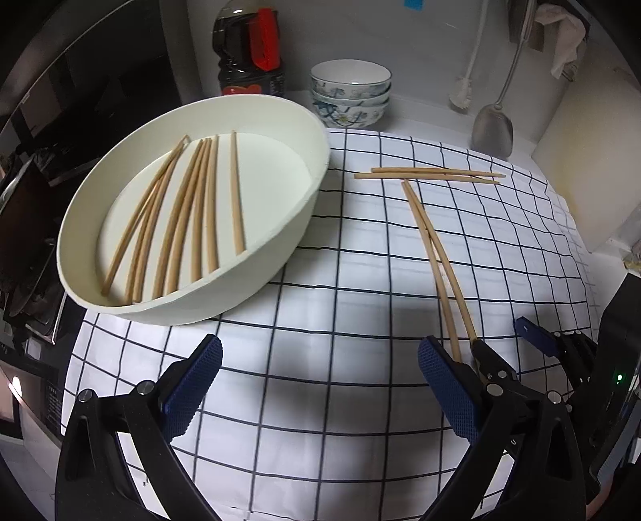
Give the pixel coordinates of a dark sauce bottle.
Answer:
(250, 48)

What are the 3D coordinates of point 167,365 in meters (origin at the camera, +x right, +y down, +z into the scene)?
(-0.129, 0.081, 0.166)

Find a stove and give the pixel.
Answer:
(41, 322)

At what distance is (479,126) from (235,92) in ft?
1.250

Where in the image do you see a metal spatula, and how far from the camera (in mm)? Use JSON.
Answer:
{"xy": [492, 128], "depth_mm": 283}

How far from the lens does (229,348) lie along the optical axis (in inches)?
7.04

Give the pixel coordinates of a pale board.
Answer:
(593, 160)

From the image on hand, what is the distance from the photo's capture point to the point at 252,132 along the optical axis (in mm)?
281

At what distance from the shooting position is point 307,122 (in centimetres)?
21.3

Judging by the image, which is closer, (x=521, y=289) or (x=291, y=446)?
(x=291, y=446)

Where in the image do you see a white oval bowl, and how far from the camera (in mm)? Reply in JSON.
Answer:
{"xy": [241, 288], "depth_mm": 158}

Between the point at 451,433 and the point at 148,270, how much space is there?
0.296m

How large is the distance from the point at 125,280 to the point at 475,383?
0.867 ft

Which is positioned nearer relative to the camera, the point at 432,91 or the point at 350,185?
the point at 350,185

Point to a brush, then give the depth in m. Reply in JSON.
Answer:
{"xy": [465, 92], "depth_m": 0.298}

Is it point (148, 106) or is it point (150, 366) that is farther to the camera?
point (148, 106)

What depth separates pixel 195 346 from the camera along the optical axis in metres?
0.177

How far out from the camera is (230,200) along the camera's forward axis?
0.739ft

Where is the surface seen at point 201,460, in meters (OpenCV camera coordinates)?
(-0.090, 0.145, 0.127)

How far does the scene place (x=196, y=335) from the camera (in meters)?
0.182

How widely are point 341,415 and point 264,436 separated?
59 millimetres

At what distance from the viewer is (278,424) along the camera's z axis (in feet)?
0.494

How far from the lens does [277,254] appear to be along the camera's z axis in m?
0.162
